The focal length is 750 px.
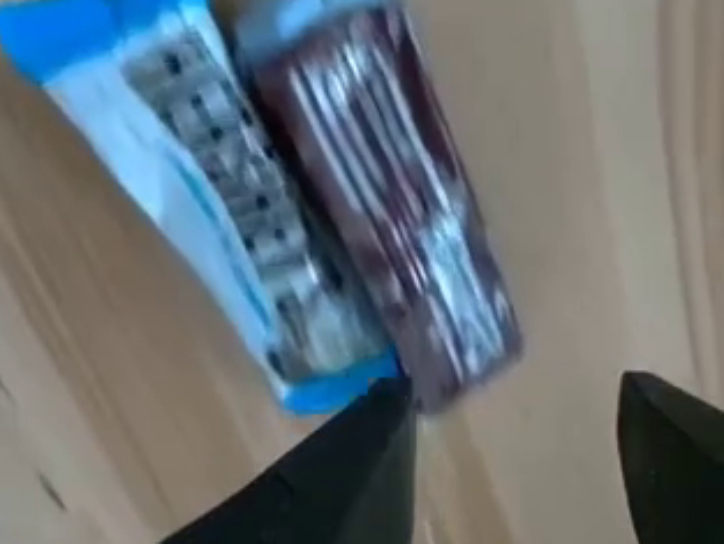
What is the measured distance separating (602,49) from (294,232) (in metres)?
0.063

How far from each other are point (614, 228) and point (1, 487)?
155mm

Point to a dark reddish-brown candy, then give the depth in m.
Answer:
(394, 184), 0.129 m

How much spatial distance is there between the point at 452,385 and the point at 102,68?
0.082 meters

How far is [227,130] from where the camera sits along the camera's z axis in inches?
5.03

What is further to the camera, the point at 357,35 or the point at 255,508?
the point at 357,35

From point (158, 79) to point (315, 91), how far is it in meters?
0.025

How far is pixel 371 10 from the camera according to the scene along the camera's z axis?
122 millimetres

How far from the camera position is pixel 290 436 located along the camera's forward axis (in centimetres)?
17.4

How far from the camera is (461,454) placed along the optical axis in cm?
17.1

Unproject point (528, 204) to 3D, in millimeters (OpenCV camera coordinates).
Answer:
(32, -13, 141)

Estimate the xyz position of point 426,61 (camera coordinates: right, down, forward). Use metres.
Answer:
(0.012, -0.037, 0.131)

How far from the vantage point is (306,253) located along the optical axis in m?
0.136

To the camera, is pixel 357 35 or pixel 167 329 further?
pixel 167 329

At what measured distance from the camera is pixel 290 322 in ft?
0.467

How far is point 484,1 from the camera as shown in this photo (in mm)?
126

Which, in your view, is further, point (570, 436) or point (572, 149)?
point (570, 436)

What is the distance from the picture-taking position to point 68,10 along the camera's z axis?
123 millimetres

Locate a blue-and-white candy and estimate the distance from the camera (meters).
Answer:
(223, 184), 0.132 meters
